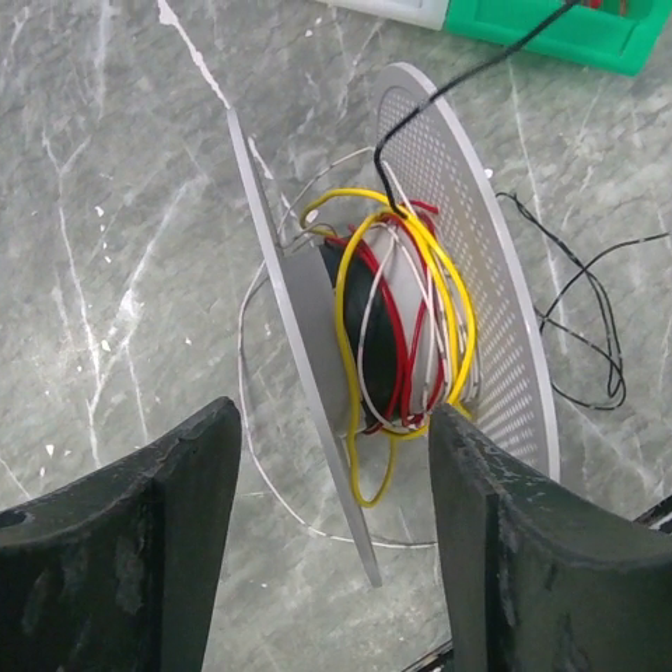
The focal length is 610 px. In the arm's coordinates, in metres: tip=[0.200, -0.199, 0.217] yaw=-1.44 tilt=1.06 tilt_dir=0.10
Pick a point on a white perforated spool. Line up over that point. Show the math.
White perforated spool: pixel (431, 157)
Spot straight below the gripper: (331, 418)
Gap right in the picture ≈ 0.031 m
Gap up in the picture ≈ 0.086 m
Picture right, in the arm's axes = (cos(yaw), sin(yaw)) = (cos(-1.44), sin(-1.44)) = (0.130, -0.991)
Picture up, in the arm's axes = (-sin(yaw), cos(yaw)) = (0.991, 0.130)
Move = gap right × picture right + gap up × picture up = 0.031 × (0.130, -0.991) + 0.086 × (0.991, 0.130) = (0.089, -0.020) m
Goal = tip + move = (0.200, -0.199) + (0.089, -0.020) = (0.289, -0.219) m
Length of the move = √(0.089² + (-0.020)²) = 0.091 m
Lined up already (within 0.02 m)? 0.091 ≥ 0.02, so no
